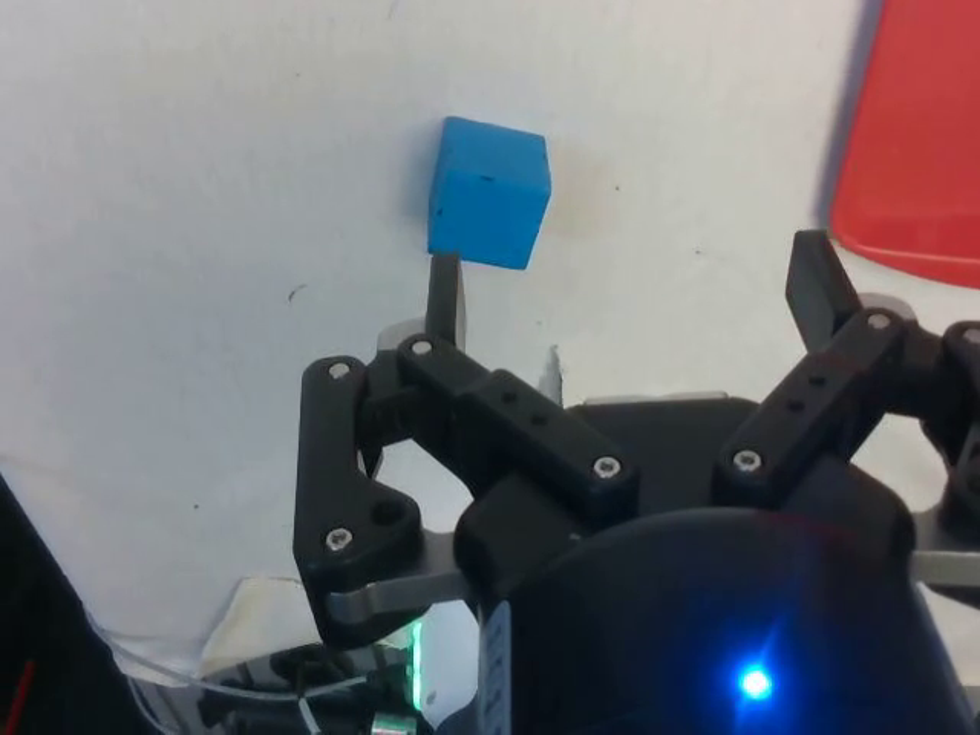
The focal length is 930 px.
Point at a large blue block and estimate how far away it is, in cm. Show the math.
Pixel: (492, 184)
Endpoints: (477, 260), (503, 128)
Span in pixels = sqrt((503 - 477)**2 + (260 - 128)**2) = 135 px
Actual span ~ 6.5 cm
Distance from the camera = focal length * actual span / span in pixels = 930 * 6.5 / 135 = 44.8 cm
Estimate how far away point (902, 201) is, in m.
0.484
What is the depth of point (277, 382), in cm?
57.5
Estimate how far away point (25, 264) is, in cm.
51.2
